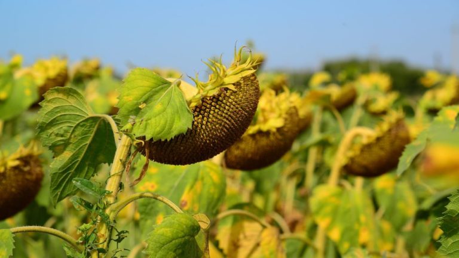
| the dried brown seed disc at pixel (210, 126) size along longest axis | 0.18 m |
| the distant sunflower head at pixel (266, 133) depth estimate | 1.74 m |
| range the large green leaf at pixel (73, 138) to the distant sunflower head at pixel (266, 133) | 0.45 m |
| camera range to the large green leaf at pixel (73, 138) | 1.42 m |
